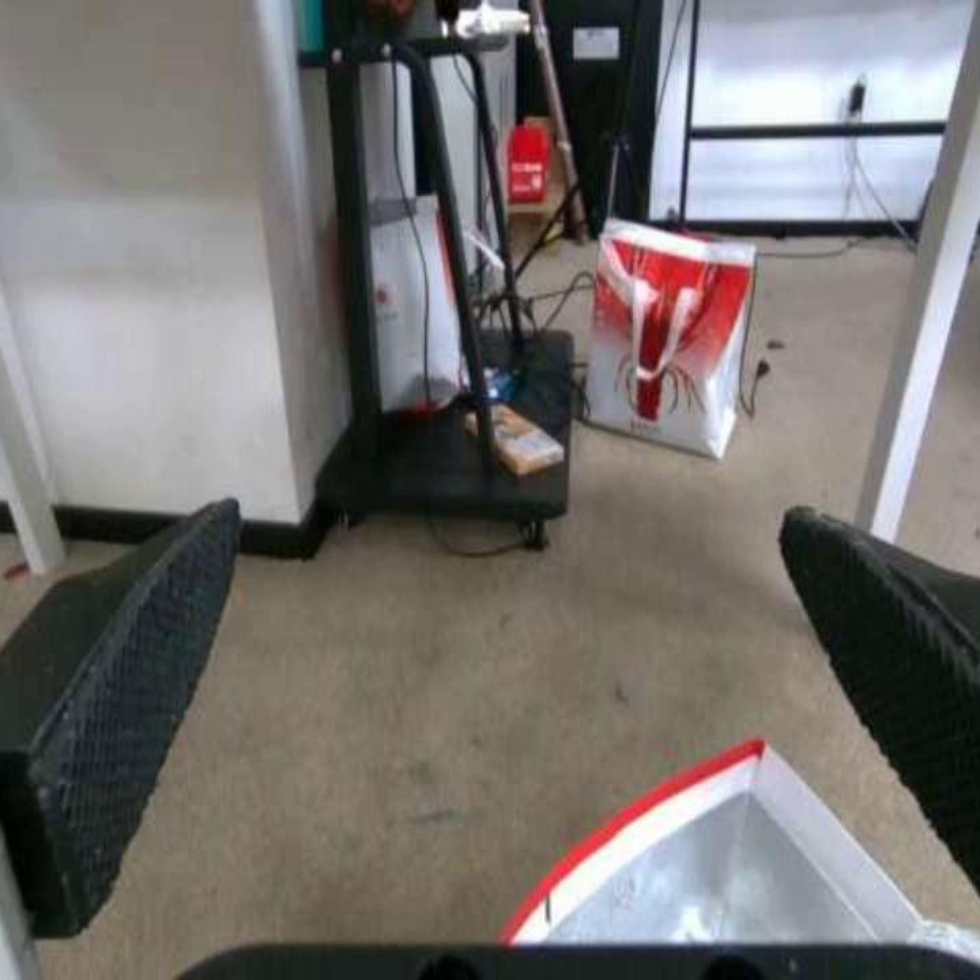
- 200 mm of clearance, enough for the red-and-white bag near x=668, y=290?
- no
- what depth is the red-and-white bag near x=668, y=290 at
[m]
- I'd say 1.182 m.
